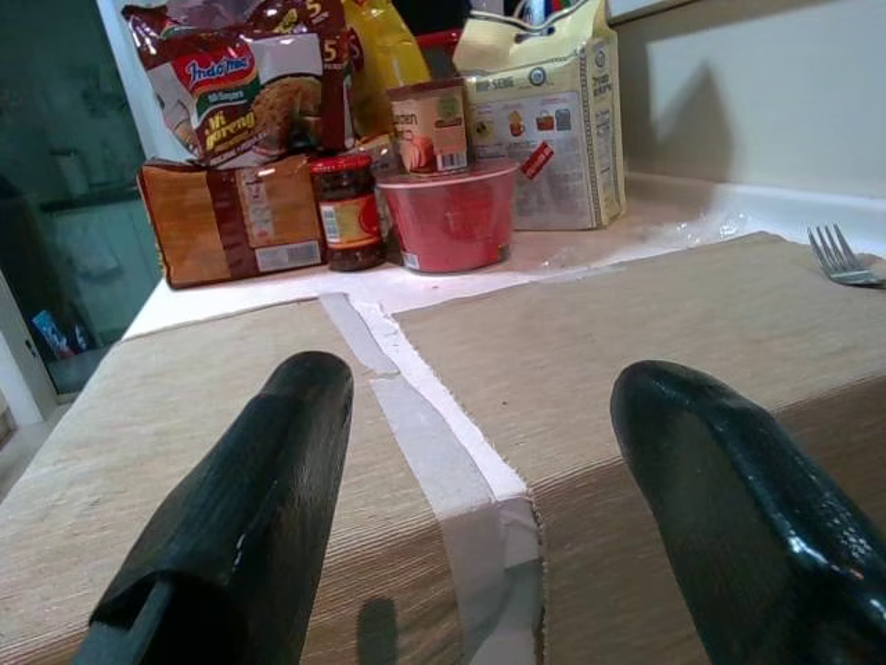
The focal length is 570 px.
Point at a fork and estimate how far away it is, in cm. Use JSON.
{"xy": [835, 255], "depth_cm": 39.3}
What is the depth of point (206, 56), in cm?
52.7
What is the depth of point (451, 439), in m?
0.26
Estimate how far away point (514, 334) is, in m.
0.36
